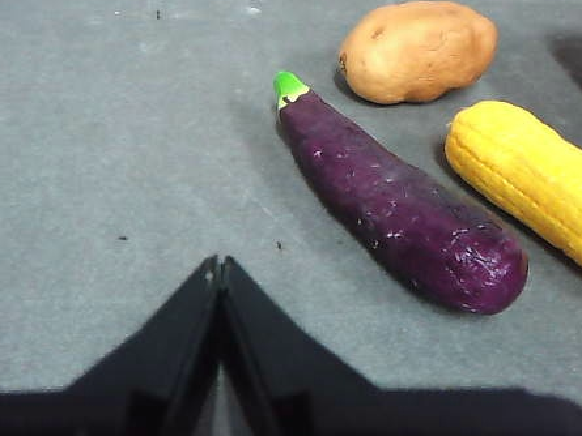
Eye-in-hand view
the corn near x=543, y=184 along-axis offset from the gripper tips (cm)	13.0
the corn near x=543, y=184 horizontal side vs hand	right
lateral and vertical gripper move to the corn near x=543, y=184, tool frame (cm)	right 14.5; down 3.3
